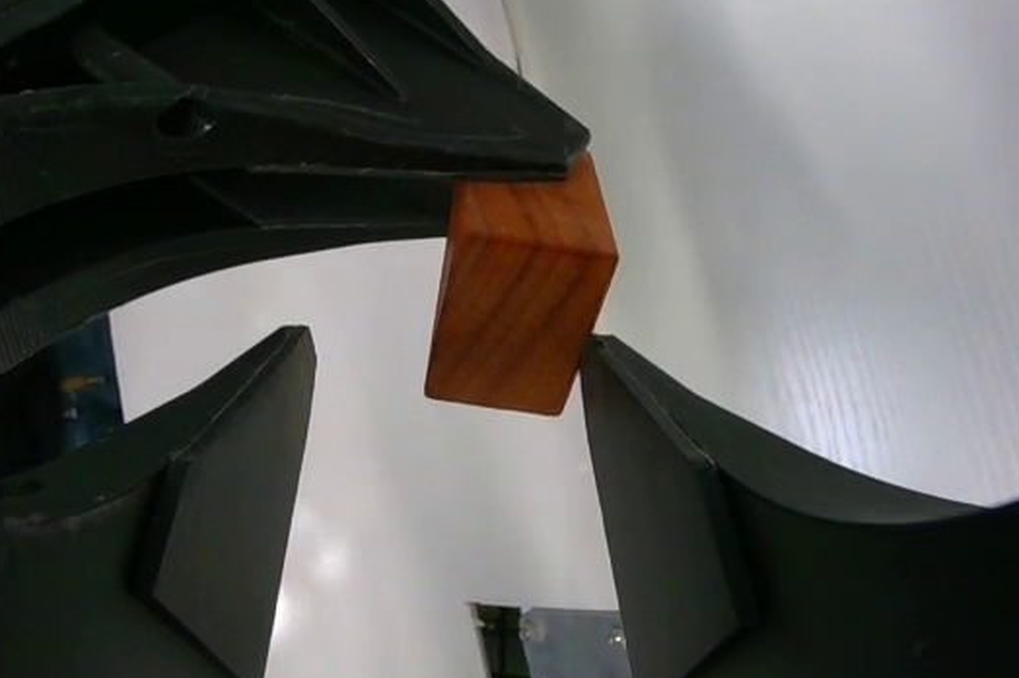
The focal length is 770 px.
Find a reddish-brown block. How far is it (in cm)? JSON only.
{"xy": [531, 247], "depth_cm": 13.4}
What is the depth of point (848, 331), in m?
0.310
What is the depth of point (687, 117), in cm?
35.9
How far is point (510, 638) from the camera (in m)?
0.431
